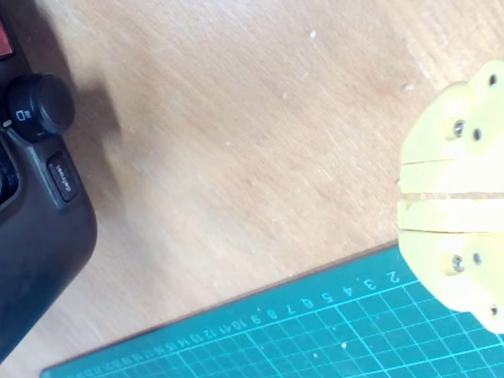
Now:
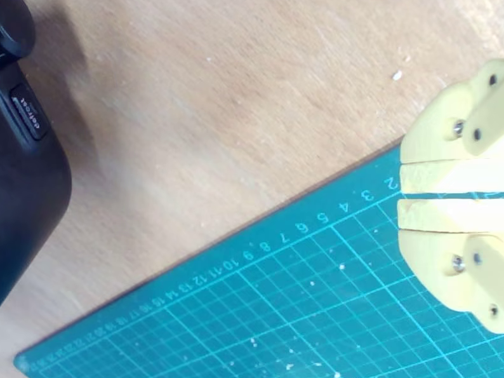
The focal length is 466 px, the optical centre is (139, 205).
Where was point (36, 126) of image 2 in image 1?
[67, 189]
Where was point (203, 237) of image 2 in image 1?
[215, 296]
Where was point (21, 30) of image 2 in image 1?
[61, 113]
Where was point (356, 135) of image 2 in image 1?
[361, 227]
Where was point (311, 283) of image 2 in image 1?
[315, 355]
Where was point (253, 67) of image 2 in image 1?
[267, 155]
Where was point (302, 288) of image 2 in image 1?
[306, 358]
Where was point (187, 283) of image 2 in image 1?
[198, 334]
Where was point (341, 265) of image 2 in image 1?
[343, 344]
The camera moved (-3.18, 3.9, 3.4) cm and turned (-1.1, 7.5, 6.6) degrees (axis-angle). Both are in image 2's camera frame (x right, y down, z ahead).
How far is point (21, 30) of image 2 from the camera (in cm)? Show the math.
Match in image 1: (61, 113)
Lens distortion: small
Corrected for the turn = (61, 113) rotated by (1.1, -7.5, -6.6) degrees = (-15, 114)
Parallax in y = 114 - 30 = 84 px
Pixels from centre = 114 - 205 = -91 px
Depth = (focal length * move down - pixels from centre * move ahead) / parallax = (466 * 3.9 - (-91) * 3.4) / 84 = (1817.4 - (-309.4)) / 84 = 2126.8 / 84 = 25.3 cm
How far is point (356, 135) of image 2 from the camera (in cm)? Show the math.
Match in image 1: (361, 227)
Lens distortion: small
Corrected for the turn = (361, 227) rotated by (1.1, -7.5, -6.6) degrees = (291, 196)
Parallax in x = 291 - 356 = -65 px
Pixels from centre = 291 - 139 = 152 px
Depth = (focal length * move right - pixels from centre * move ahead) / parallax = (466 * (-3.18) - 152 * 3.4) / (-65) = (-1481.88 - 516.8) / (-65) = -1998.68 / (-65) = 30.7 cm
